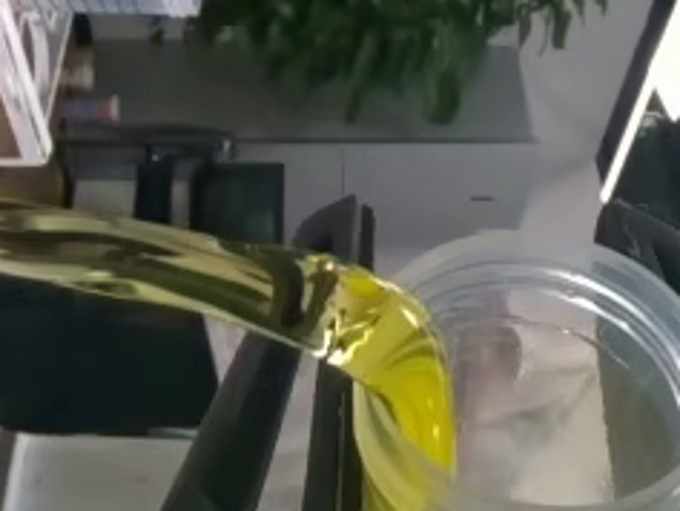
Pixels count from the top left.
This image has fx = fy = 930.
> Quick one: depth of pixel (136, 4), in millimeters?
272 millimeters
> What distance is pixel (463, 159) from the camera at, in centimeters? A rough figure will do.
346 centimeters
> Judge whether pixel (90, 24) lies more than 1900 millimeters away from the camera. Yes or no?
yes
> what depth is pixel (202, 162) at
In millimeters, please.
3049 millimeters
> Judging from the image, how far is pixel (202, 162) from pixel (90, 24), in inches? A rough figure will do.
38 inches
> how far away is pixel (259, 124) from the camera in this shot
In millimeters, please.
3345 millimeters
